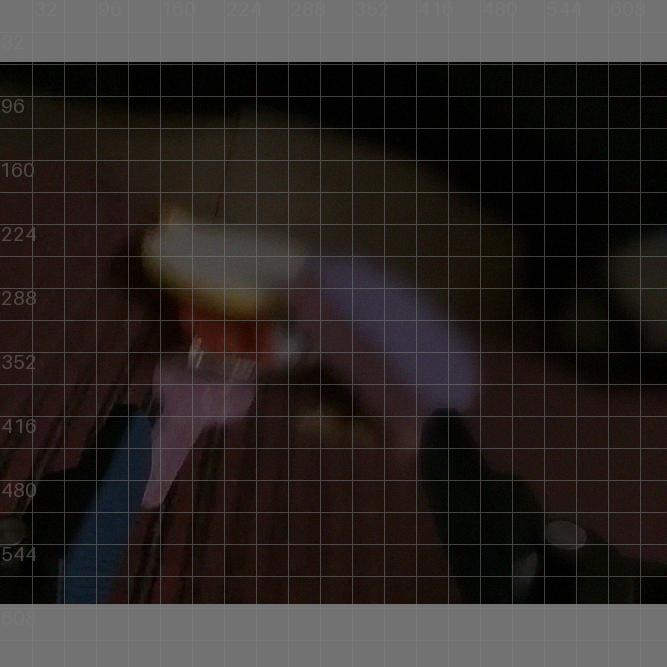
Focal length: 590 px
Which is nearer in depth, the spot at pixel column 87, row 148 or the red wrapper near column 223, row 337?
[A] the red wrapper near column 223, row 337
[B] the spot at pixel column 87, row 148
A
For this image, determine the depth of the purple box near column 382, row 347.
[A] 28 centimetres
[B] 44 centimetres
A
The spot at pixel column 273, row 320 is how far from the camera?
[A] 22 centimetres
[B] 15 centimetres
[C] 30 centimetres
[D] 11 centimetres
C
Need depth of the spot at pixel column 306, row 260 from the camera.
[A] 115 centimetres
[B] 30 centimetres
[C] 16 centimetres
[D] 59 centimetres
B
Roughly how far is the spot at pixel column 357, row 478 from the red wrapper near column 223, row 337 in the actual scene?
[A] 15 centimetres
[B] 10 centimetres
B
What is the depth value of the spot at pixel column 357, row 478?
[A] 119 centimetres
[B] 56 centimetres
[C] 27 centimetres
C
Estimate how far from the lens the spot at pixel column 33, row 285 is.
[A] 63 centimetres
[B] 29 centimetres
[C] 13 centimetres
B
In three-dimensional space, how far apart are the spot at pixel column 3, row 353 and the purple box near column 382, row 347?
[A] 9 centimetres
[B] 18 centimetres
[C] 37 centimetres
B
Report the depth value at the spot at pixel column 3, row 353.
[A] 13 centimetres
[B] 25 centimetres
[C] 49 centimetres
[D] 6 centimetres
B
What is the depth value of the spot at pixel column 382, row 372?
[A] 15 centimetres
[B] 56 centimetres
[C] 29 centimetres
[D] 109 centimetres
C
